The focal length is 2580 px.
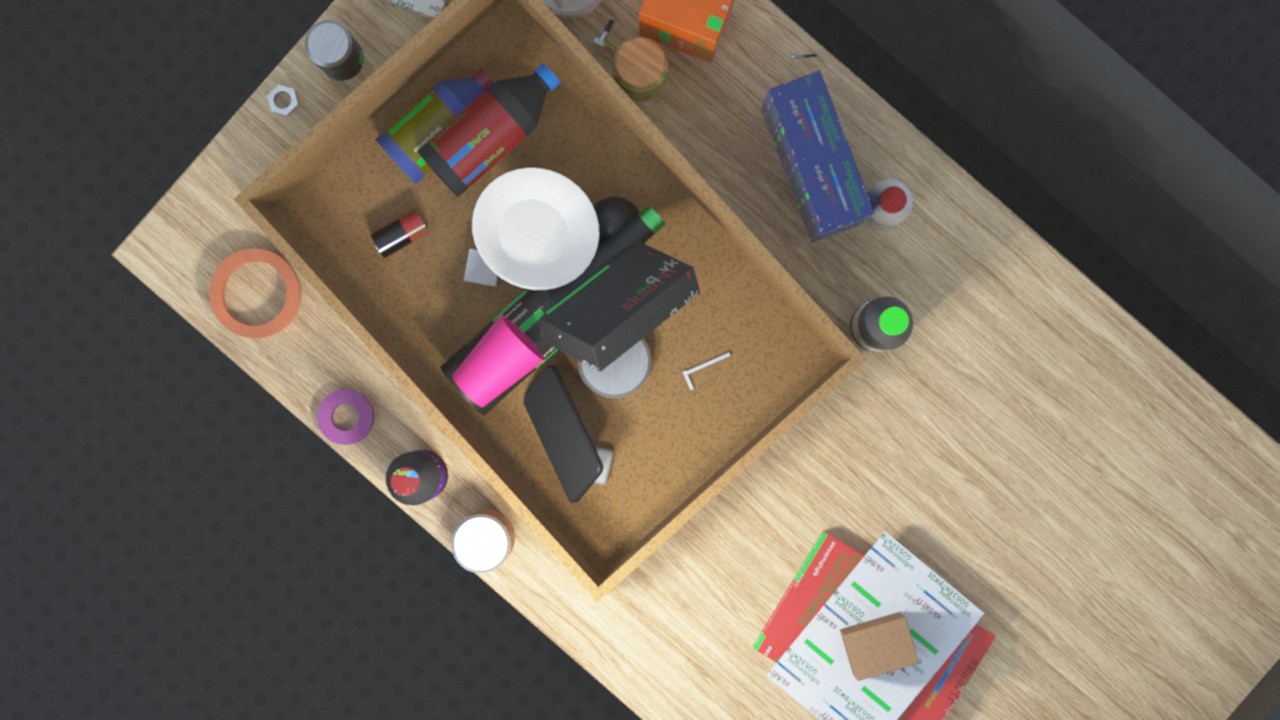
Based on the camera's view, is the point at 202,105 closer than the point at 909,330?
No

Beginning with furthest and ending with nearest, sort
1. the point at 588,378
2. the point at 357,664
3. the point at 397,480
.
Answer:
the point at 357,664 > the point at 588,378 > the point at 397,480

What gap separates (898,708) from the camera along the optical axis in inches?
116.72

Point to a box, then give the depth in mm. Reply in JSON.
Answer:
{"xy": [619, 306], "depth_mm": 2844}

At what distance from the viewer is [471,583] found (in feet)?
12.101

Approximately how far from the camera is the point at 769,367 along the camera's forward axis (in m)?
3.012

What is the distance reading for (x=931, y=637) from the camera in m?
2.966

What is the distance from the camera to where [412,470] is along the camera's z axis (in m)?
2.782

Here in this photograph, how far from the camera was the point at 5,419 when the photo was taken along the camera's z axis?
369.2 centimetres

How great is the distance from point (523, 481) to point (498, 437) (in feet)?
0.194

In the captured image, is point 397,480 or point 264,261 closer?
point 397,480

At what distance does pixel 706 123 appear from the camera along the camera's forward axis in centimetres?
301.8

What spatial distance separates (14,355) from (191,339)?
0.255 m

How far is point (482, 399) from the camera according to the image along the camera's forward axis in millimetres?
2865

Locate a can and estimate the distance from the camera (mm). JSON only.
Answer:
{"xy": [334, 50], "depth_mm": 2885}

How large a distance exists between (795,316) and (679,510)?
280mm

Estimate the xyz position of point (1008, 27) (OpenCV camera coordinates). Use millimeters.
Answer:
(429, -387, 3001)

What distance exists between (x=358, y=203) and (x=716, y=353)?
0.454 metres

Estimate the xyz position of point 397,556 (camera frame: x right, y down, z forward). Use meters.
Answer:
(-0.347, 0.281, 3.689)
